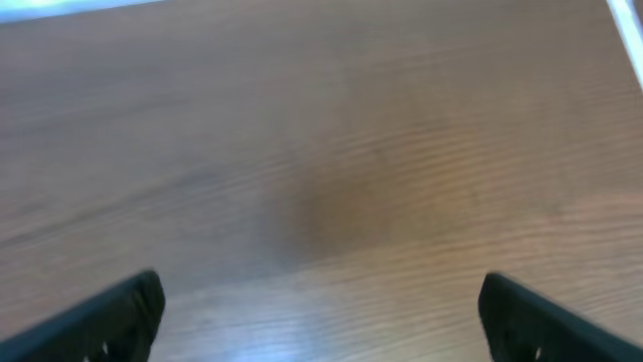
The camera sees the spot at [323, 335] at a depth of 29.7 centimetres.
The distance from the camera to the spot at [360, 346] is 29.4 centimetres.
The spot at [323, 335] and the spot at [99, 63] are 40.1 centimetres apart.
From the viewpoint of this photo, the spot at [79, 29] is 41.0 centimetres away.
In camera coordinates, the spot at [99, 63] has a depth of 39.3 centimetres.
The real-world distance between the spot at [231, 167] and the spot at [360, 346] is approximately 21.7 centimetres.
Judging by eye, the spot at [564, 17] is 42.9 centimetres from the camera.
